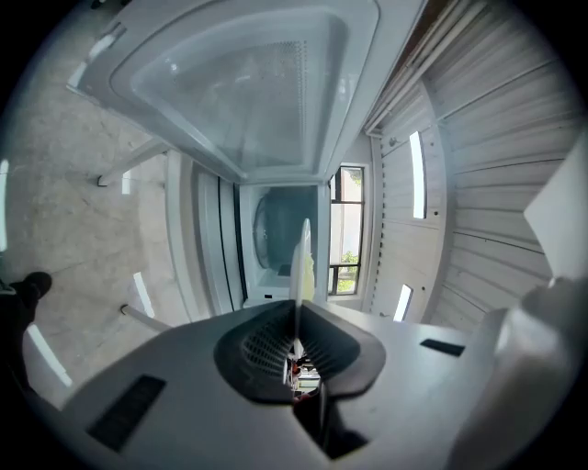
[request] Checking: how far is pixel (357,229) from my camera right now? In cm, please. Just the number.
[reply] 315.6
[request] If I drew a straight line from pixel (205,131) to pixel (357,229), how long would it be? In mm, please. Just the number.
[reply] 3437
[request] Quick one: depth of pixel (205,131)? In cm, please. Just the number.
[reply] 12.4
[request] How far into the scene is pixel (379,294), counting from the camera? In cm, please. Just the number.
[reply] 276.4
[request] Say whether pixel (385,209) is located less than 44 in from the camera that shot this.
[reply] no
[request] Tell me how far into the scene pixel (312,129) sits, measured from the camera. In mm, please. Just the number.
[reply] 140
